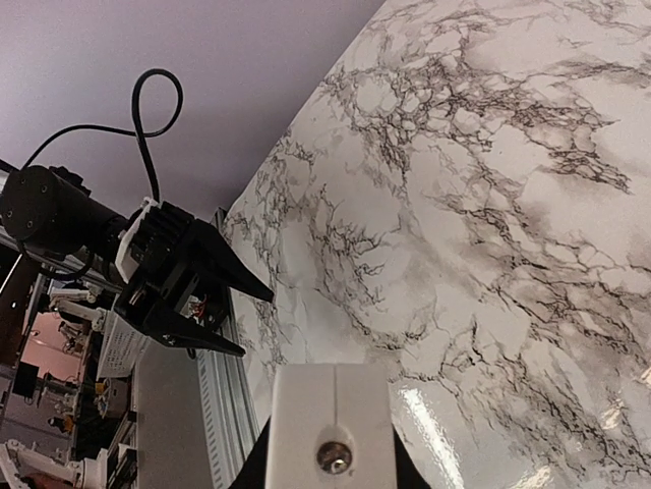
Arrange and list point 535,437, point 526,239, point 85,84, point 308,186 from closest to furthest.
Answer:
point 535,437, point 526,239, point 308,186, point 85,84

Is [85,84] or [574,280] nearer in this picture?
[574,280]

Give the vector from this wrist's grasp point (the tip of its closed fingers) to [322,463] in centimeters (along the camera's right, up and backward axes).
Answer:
(-0.1, 0.5, 3.0)

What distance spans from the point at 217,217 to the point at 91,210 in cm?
50.4

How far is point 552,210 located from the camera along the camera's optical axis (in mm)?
196

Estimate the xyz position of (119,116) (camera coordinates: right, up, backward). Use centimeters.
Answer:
(-38.4, 24.2, -57.6)

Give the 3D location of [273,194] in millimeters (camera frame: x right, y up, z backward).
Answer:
(-71, 76, -555)

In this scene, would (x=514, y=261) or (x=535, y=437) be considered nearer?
(x=535, y=437)

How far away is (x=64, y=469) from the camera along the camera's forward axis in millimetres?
672

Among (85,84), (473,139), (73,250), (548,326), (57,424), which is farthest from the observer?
(57,424)

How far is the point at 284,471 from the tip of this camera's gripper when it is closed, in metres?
0.035

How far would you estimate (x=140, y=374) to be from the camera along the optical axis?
0.800 meters

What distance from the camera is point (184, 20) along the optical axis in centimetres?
51.3

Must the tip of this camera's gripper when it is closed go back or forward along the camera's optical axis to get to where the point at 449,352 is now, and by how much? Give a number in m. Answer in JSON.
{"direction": "forward", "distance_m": 0.126}

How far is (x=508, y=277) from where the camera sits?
20.7 cm

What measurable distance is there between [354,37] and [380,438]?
693mm

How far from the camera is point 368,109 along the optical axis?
0.428 m

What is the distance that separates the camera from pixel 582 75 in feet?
0.655

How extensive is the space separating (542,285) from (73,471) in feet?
3.824

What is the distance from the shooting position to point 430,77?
1.154 ft

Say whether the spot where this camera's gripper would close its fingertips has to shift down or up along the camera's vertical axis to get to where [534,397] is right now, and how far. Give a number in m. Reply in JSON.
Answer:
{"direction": "down", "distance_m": 0.038}

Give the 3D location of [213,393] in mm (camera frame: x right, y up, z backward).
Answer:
(-149, -216, -453)

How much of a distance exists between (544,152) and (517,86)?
8.1cm

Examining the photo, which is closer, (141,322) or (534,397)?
(534,397)

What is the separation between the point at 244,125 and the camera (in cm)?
65.2

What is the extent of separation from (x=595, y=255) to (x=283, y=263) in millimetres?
349

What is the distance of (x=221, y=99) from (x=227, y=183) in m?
0.180
